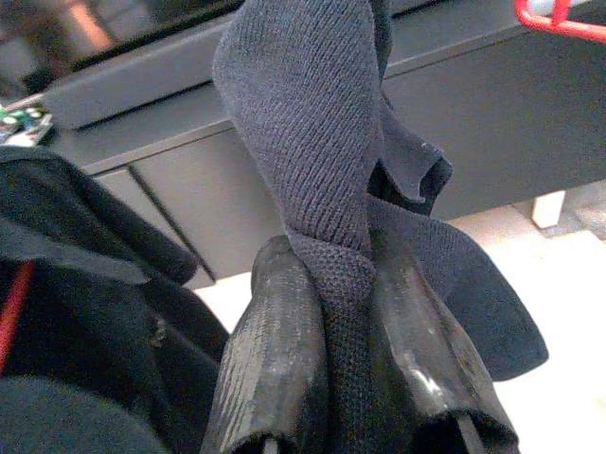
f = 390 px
the spot at pixel x=278, y=287 camera distance (m): 0.068
the spot at pixel x=262, y=41 depth estimate (m): 0.084
the spot at pixel x=464, y=43/the spot at pixel x=518, y=253 farther from lens: spot at pixel x=518, y=253
viewer distance to the spot at pixel x=553, y=287 (m): 0.745
depth reading for the spot at pixel x=289, y=251 (m): 0.078
the spot at pixel x=547, y=416 depth (m): 0.614
